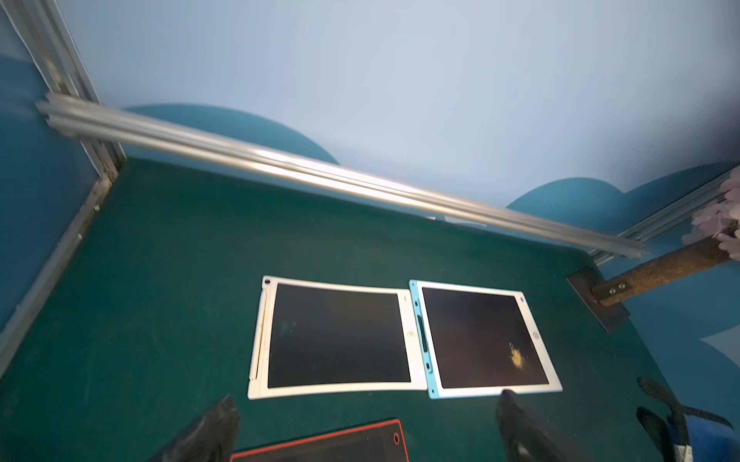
**How far off is the blue tablet located at [480, 340] from whoever took this picture? Tell me briefly.**
Approximately 18.2 inches.

**Point [103, 69] vs point [610, 390]: is the first one farther from the camera? Yes or no?**
No.

**Which is nearer to us in this shot, point [582, 141] or point [243, 159]? Tell me briefly.**
The nearer one is point [243, 159].

**Camera distance of point [86, 94]? Tell me briefly.**
It's roughly 13.9 inches from the lens.

